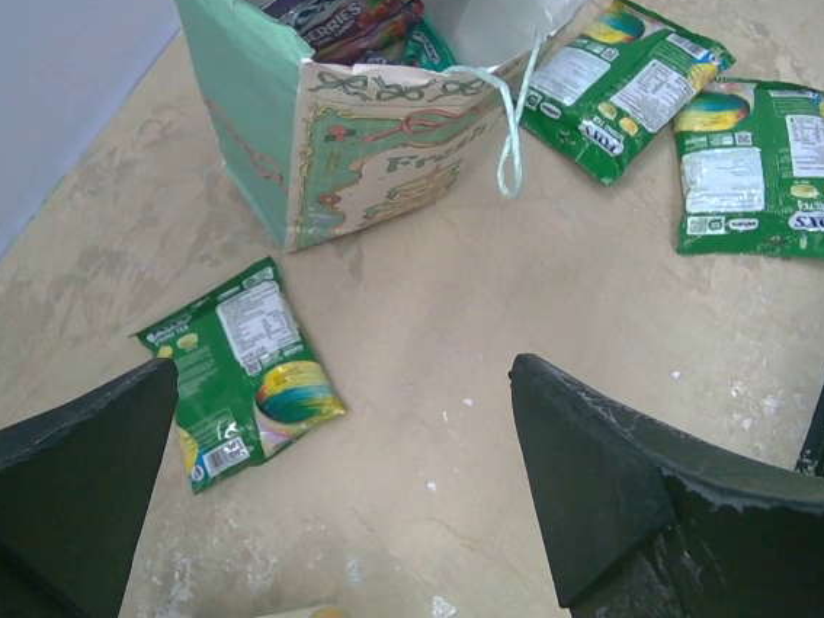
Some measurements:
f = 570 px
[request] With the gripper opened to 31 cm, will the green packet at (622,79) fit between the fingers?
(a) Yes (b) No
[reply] a
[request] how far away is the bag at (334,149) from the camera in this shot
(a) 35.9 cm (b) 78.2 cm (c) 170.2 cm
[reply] a
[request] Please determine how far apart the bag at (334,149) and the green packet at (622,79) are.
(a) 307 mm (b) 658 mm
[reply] a
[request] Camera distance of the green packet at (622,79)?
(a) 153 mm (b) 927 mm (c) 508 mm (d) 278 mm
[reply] c
